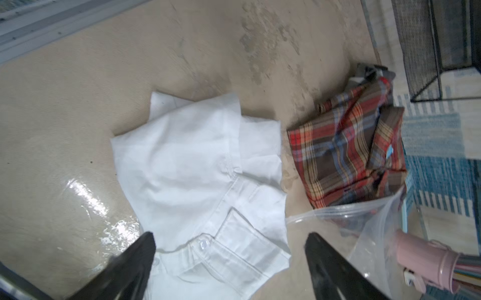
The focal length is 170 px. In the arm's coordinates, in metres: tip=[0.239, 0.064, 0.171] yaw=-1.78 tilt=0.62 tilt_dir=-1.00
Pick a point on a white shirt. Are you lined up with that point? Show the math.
White shirt: at (198, 169)
Where the gripper would land, going straight down: (188, 184)
Offset right in the image ≈ 0.013 m
Offset up in the image ≈ 0.018 m
Image right, in the arm's axes = (cos(yaw), sin(yaw)) = (cos(-1.78), sin(-1.78)) = (-0.208, -0.978)
Image up, in the arm's axes = (-sin(yaw), cos(yaw)) = (0.978, -0.208)
Move = offset right · image right + offset up · image up = 0.013 · (-0.208, -0.978) + 0.018 · (0.978, -0.208) = (0.015, -0.016) m
Goal = tip + move = (0.239, 0.064) + (0.015, -0.016) = (0.254, 0.048) m
Distance to move = √(0.015² + (-0.016)²) = 0.022 m
Lined up (within 0.02 m)? 0.022 ≥ 0.02, so no
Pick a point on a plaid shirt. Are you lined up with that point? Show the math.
Plaid shirt: at (346, 153)
Where the gripper would land, going straight down: (188, 184)
Offset right in the image ≈ 0.282 m
Offset up in the image ≈ 0.029 m
Image right, in the arm's axes = (cos(yaw), sin(yaw)) = (cos(-1.78), sin(-1.78)) = (-0.208, -0.978)
Image up, in the arm's axes = (-sin(yaw), cos(yaw)) = (0.978, -0.208)
Move = offset right · image right + offset up · image up = 0.282 · (-0.208, -0.978) + 0.029 · (0.978, -0.208) = (-0.030, -0.282) m
Goal = tip + move = (0.239, 0.064) + (-0.030, -0.282) = (0.209, -0.218) m
Distance to move = √((-0.030)² + (-0.282)²) = 0.284 m
Lined up (within 0.02 m)? 0.284 ≥ 0.02, so no
